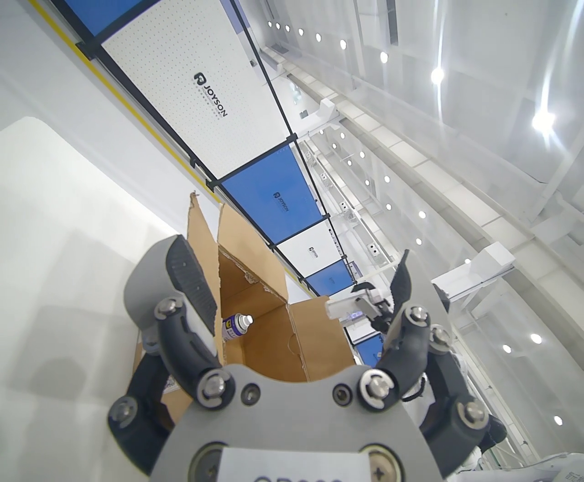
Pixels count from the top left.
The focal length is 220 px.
Q1. how far away is the box at column 273, row 328 from the camera in this shot
Tell me briefly.
A1. Around 57 cm.

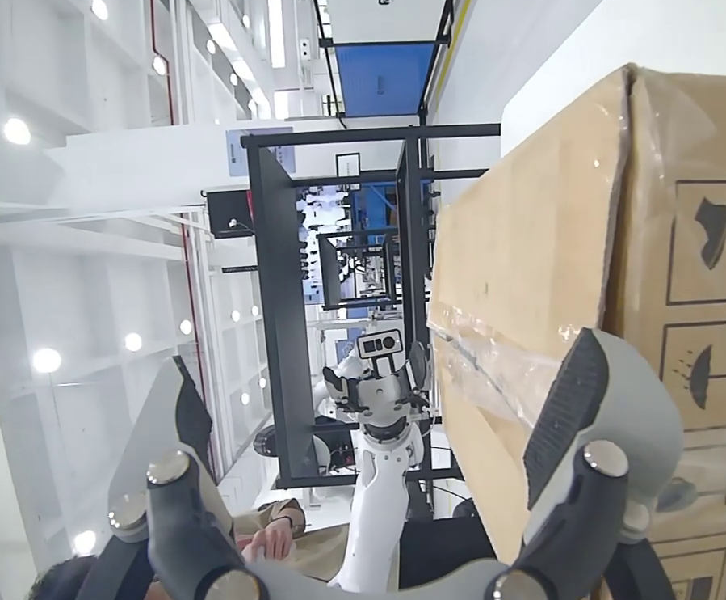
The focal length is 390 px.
Q2. how far away is the box at column 698, row 344 from the camera in this shot
Tell me briefly.
A2. Around 10 cm.

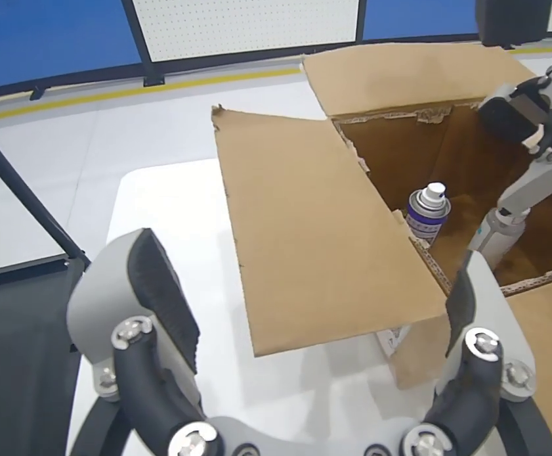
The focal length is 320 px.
Q3. how far away is point column 202, row 48 from the camera in this shot
Tell me briefly.
A3. Around 218 cm.

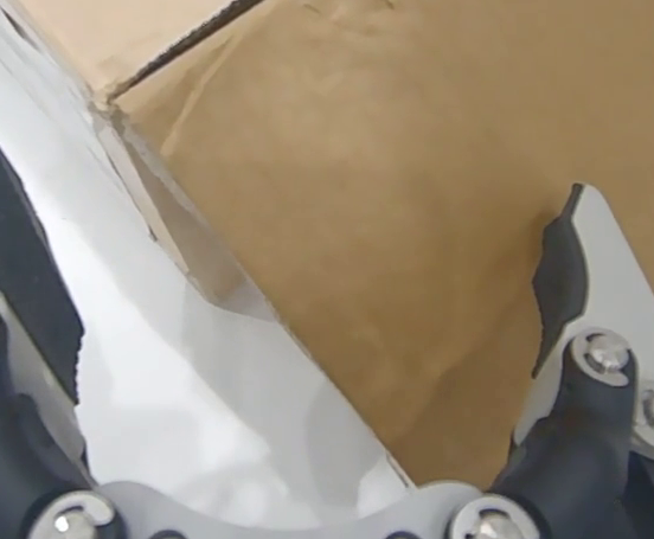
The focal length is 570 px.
Q4. how far away is point column 423, row 419 from the camera in this shot
Tell me briefly.
A4. Around 14 cm.

